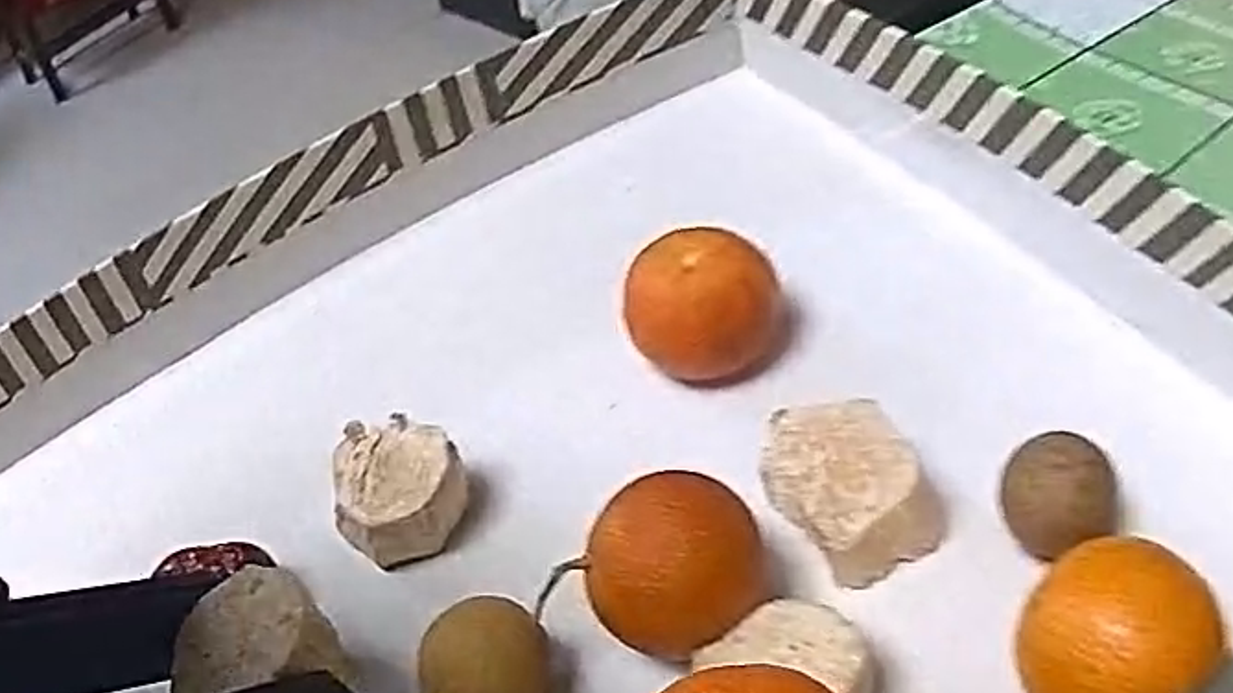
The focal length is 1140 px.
Sorting by position in the frame with the lowest in the image listed first, which of the beige cut chunk located at column 835, row 469 or the small orange located at column 703, row 293 comes first?
The beige cut chunk.
From which side should air be blown at the beige cut chunk located at column 835, row 469 to move it away from the photo's middle, right or left?
Left.
